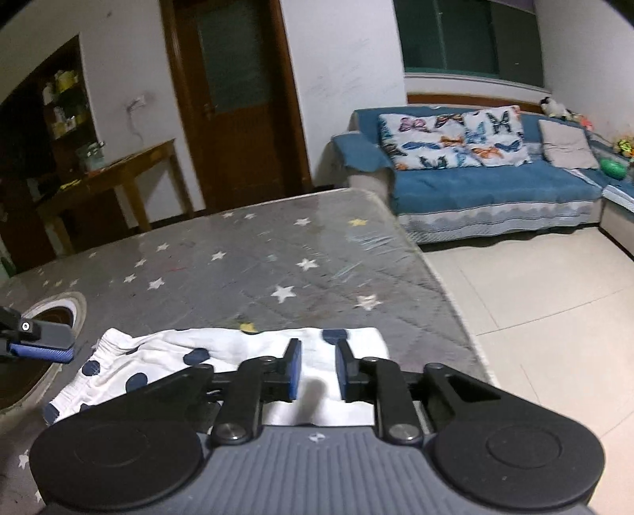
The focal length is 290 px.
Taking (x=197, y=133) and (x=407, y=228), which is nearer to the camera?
(x=407, y=228)

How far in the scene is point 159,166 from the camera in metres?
2.008

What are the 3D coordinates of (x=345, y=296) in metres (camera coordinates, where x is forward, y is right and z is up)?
(0.282, 0.027, -0.022)

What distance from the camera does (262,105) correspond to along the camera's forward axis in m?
2.017

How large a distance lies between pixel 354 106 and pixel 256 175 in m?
0.973

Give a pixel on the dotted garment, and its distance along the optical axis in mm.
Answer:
[222,357], 194 mm

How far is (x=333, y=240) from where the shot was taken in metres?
0.375

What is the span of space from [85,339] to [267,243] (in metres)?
0.283

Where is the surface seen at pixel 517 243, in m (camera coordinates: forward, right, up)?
(1.449, 1.187, 0.184)

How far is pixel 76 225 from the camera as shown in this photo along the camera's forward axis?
2204 mm

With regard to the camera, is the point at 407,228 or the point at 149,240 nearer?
the point at 149,240

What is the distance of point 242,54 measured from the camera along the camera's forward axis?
5.777 ft

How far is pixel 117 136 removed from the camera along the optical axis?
1.807 meters

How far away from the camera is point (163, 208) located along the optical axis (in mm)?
2217

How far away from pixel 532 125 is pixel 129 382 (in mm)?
2776

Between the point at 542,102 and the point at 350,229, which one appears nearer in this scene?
the point at 350,229

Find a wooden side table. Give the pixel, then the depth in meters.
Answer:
(119, 170), 1.250 meters

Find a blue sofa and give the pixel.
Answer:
(495, 186)

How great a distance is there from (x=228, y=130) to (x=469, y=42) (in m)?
2.572

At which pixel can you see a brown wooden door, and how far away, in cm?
(234,99), 197.5 cm

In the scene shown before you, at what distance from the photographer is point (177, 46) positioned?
58.21 inches
